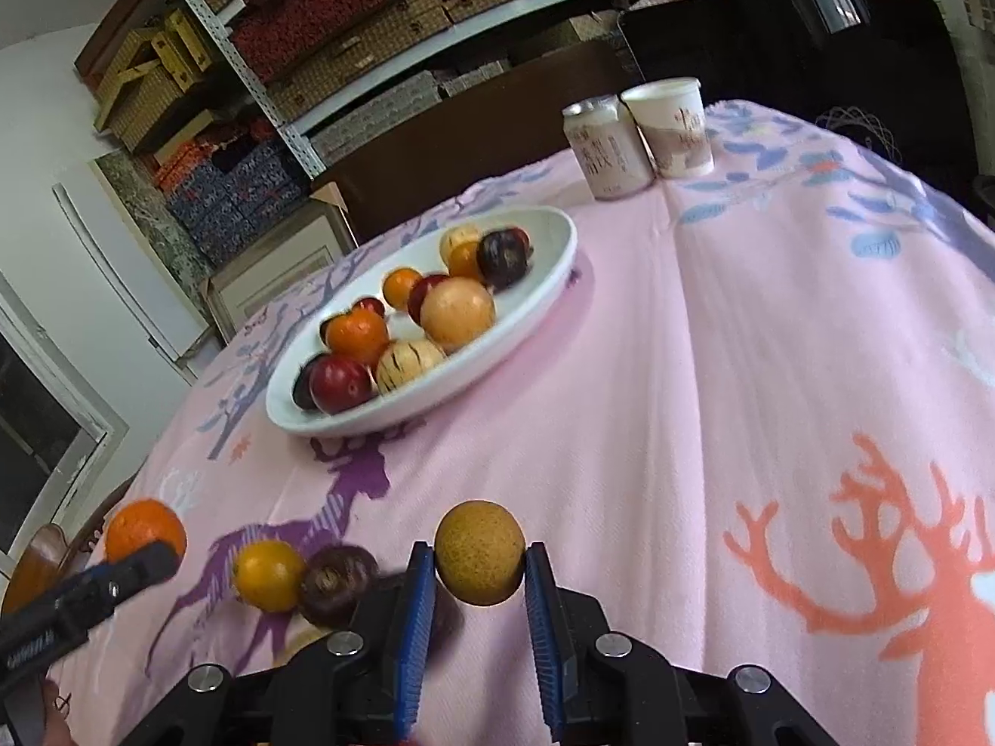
Q: Determine whether the pale speckled fruit located at (x=479, y=539) is wider than 0.9 cm.
A: No
B: Yes
A: B: Yes
Q: For the pale speckled fruit located at (x=479, y=539) and the white oval plate located at (x=522, y=307), whose distance to the camera is larger?
A: the pale speckled fruit
B: the white oval plate
A: B: the white oval plate
Q: At what distance from the camera does the small red fruit located at (x=341, y=383) appear?
A: 27.1 cm
B: 55.3 cm
A: A: 27.1 cm
Q: depth from camera for the dark purple fruit located at (x=500, y=250)
A: 90.7 cm
B: 51.9 cm
C: 29.8 cm
D: 17.1 cm
A: C: 29.8 cm
